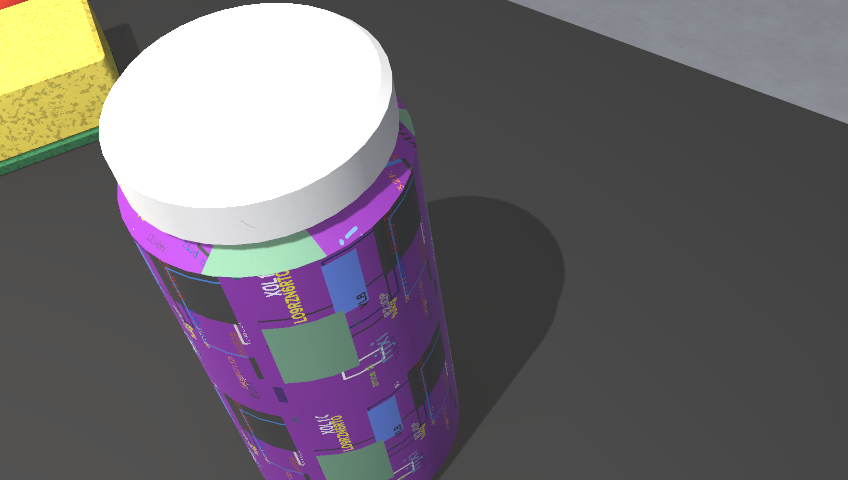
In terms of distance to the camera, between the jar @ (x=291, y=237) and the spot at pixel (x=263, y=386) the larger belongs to the spot at pixel (x=263, y=386).
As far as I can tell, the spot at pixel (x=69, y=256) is 36.4 centimetres from the camera.
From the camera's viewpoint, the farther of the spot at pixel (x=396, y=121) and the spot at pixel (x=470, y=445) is the spot at pixel (x=470, y=445).
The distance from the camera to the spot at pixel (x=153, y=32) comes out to 45.0 centimetres.
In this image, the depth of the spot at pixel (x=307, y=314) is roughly 20.0 centimetres.
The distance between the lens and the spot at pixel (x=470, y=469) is 28.9 centimetres.
